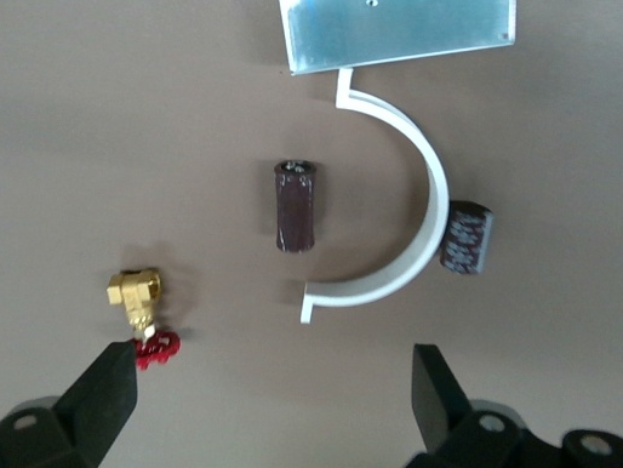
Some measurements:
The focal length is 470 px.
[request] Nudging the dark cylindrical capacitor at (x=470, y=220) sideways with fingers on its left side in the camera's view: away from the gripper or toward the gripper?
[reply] Away from the gripper.
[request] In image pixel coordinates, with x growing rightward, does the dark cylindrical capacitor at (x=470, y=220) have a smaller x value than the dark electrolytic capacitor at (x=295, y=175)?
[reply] No.
